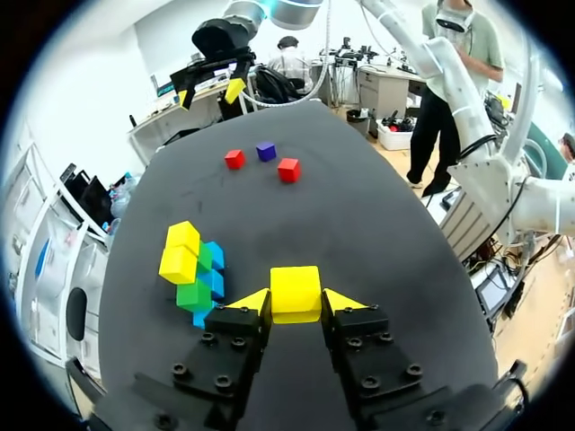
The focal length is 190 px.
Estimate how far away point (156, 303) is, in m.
0.217
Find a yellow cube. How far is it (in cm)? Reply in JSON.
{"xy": [178, 265], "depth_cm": 15.5}
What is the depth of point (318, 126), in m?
0.474
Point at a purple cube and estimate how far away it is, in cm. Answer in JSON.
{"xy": [266, 148], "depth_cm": 37.0}
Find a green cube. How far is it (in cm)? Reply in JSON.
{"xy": [192, 296], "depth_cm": 16.4}
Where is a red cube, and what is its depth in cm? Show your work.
Location: (290, 170)
Endpoints: (289, 159), (289, 182)
Apparent size = 182 - 159 = 23 px
Physical size: about 4.2 cm
Distance = focal length * physical size / apparent size = 190 * 4.2 / 23 = 34.7 cm
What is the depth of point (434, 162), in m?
1.435
